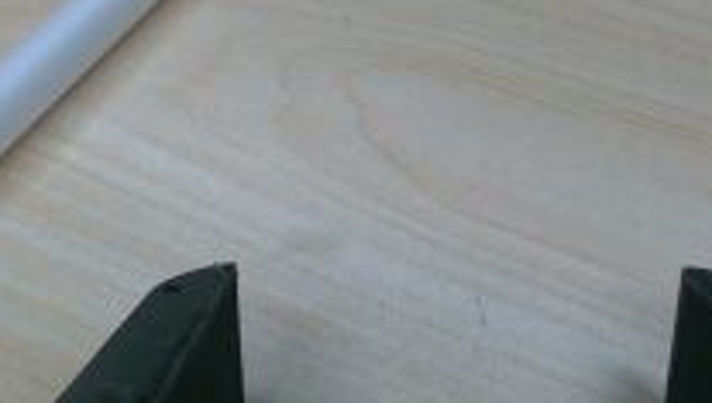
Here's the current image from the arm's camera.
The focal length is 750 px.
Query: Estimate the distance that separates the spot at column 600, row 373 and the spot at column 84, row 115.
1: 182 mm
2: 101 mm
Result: 2
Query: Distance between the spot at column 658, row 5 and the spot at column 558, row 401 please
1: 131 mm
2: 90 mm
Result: 2
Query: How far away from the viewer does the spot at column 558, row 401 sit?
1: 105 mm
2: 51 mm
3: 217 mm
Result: 1
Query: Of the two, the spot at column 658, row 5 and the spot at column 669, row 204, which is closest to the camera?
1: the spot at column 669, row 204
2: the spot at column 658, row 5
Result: 1
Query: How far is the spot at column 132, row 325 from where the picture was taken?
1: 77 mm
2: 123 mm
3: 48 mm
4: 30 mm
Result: 1
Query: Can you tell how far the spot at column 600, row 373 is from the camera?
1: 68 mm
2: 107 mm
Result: 2
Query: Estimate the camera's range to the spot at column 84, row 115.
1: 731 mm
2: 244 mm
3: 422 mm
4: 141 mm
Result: 4
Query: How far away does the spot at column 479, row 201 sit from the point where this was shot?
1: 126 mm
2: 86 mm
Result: 1
